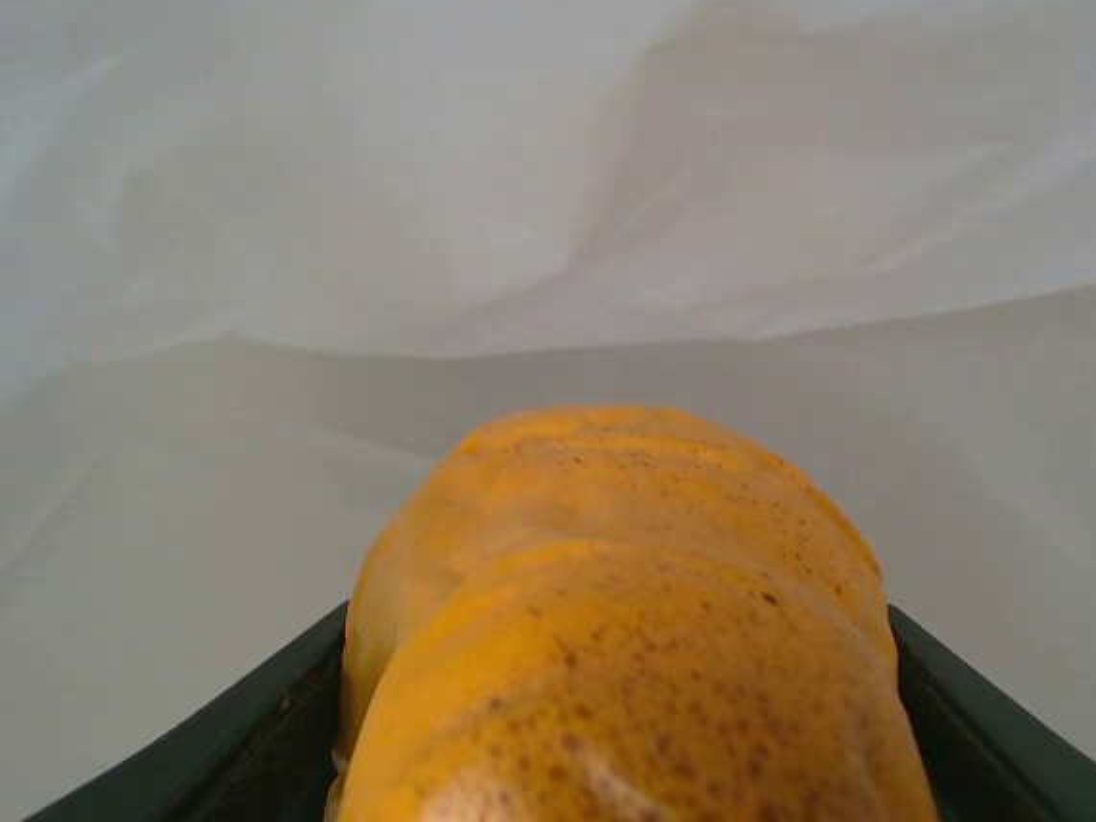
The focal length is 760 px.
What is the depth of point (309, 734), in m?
0.080
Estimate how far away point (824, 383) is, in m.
0.264
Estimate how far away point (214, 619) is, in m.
0.228
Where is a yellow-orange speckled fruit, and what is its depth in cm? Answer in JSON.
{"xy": [620, 636], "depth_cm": 6.4}
